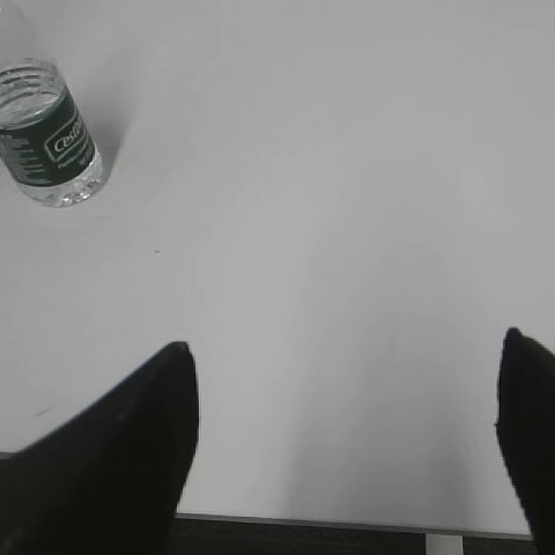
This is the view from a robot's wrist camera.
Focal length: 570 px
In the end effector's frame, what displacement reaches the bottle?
19cm left, 0cm up, 25cm forward

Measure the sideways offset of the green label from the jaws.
19cm left

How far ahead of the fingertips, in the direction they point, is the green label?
approx. 26cm

